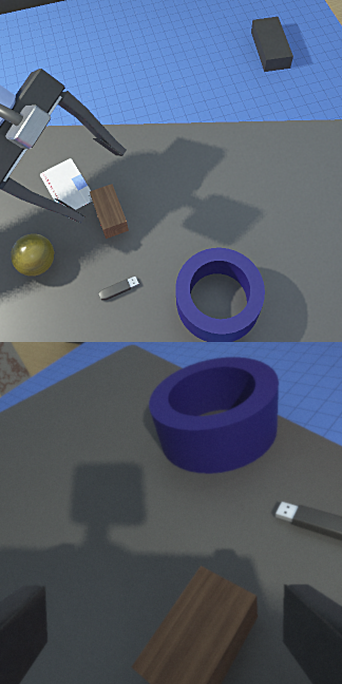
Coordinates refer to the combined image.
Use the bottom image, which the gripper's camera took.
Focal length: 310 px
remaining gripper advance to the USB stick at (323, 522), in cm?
The USB stick at (323, 522): 8.5 centimetres.

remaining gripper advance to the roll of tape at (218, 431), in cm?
The roll of tape at (218, 431): 12.3 centimetres.

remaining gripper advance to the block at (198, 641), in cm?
The block at (198, 641): 3.0 centimetres.

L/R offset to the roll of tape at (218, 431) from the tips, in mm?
For the roll of tape at (218, 431): 43 millimetres right.

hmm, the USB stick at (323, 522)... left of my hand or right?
Hmm, right.

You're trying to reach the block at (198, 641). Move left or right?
Right, as far as I can tell.

